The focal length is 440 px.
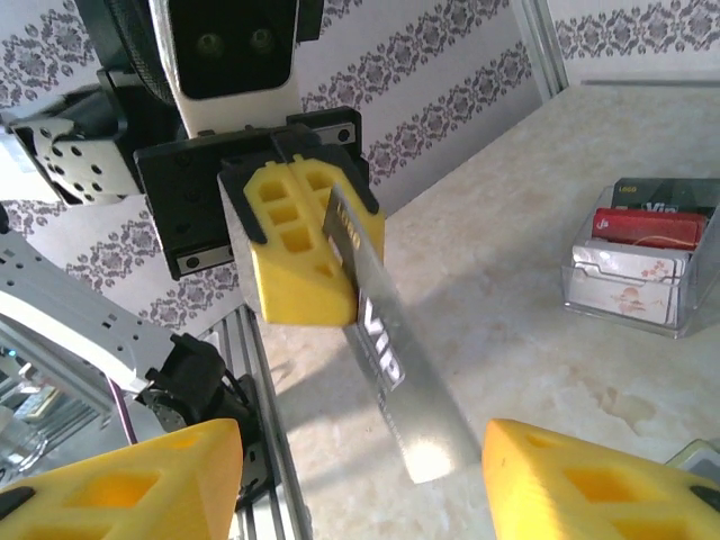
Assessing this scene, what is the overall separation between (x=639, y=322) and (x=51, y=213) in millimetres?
778

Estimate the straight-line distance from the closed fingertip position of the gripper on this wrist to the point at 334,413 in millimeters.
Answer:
420

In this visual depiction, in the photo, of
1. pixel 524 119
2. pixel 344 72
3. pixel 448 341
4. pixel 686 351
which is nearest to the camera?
pixel 686 351

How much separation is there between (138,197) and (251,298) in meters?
0.626

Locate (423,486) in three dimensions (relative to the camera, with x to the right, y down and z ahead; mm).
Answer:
(54, 181, 377)

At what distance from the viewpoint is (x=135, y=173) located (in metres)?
0.251

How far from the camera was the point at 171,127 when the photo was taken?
0.872 ft

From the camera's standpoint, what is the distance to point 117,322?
444 mm

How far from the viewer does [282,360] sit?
0.625 metres

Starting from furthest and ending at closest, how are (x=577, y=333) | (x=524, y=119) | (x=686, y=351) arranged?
(x=524, y=119) > (x=577, y=333) > (x=686, y=351)

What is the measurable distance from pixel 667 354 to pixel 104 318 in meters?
0.509

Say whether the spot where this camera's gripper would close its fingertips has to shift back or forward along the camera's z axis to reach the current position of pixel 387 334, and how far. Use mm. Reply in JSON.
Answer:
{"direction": "forward", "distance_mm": 36}

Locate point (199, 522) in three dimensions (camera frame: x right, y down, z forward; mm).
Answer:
(-26, 40, 71)

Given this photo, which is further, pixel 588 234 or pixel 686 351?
pixel 588 234

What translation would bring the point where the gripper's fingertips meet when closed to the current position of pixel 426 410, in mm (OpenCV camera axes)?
(17, 1, 24)

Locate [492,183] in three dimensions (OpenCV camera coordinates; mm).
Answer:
(206, -142, 689)

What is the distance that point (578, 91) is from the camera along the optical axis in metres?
0.769

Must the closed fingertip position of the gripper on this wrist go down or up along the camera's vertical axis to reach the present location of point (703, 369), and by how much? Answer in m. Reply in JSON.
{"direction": "down", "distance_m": 0.036}

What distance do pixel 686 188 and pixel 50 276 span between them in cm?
58.7

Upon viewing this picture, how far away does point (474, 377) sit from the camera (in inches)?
17.08

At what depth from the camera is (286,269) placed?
0.143m

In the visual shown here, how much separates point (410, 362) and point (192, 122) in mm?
126

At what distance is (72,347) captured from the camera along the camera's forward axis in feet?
1.423

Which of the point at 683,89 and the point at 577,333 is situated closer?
the point at 577,333

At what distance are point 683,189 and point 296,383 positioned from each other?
46.2 centimetres

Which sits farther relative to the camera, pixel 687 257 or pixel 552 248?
pixel 552 248

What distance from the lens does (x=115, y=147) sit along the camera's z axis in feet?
0.789
